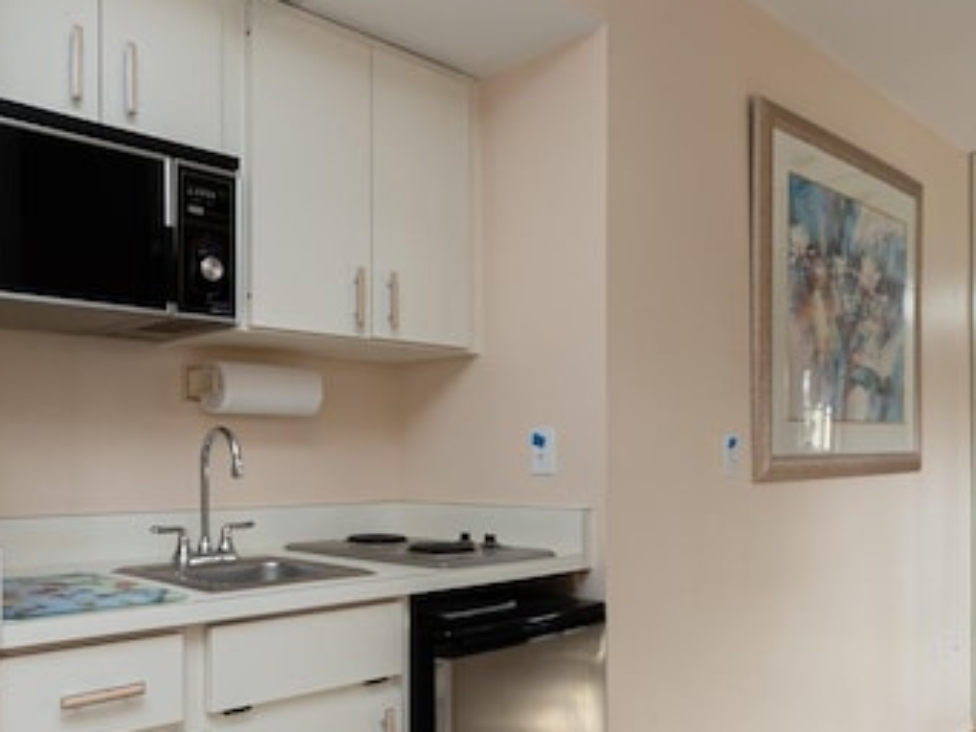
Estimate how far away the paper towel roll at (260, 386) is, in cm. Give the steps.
Edge pixels: (196, 394), (323, 399)
True span ≈ 30.9 cm
Span in the image = √((323 − 196)² + (399 − 394)²) = 127 px
Focal length ≈ 920 px
Distance = focal length × true span / span in the image = 920 × 30.9 / 127 = 223.8 cm
